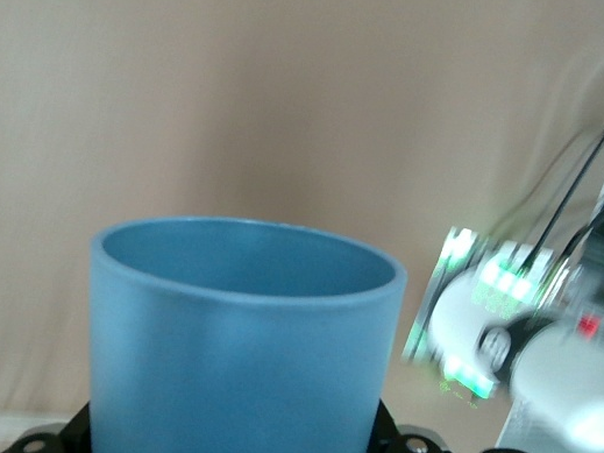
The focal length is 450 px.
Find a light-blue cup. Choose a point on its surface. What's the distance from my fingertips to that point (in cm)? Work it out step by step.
Where the fingertips would meet: at (240, 388), depth ≈ 16.4 cm
Light-blue cup: at (240, 334), depth ≈ 7.9 cm
Ahead = object depth - fingertip depth = 7.9 - 16.4 = -8.5 cm
Right of the fingertips ≈ 0.5 cm
Down from the fingertips ≈ -4.2 cm
Straight-line distance = √(ahead² + right² + down²) = √((-8.5)² + 0.5² + (-4.2)²) = 9.5 cm
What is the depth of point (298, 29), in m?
0.498
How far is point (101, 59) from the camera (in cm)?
44.8
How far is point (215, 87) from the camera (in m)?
0.487
